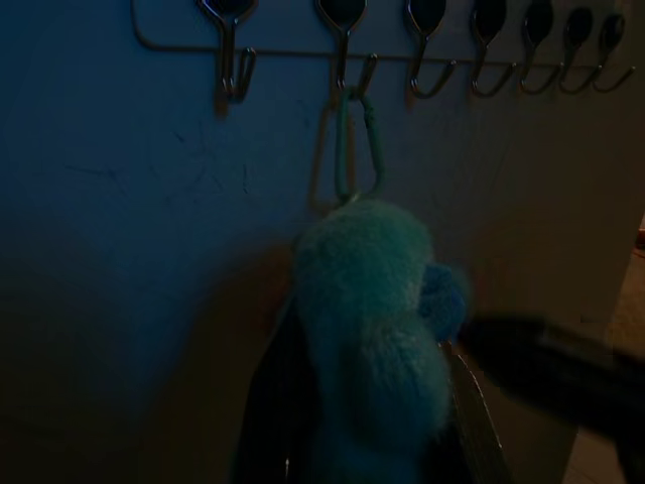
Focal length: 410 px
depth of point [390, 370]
6.2 cm
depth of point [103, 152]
9.9 cm
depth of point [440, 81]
15.4 cm
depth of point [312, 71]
12.2 cm
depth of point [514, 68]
18.6 cm
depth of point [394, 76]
14.1 cm
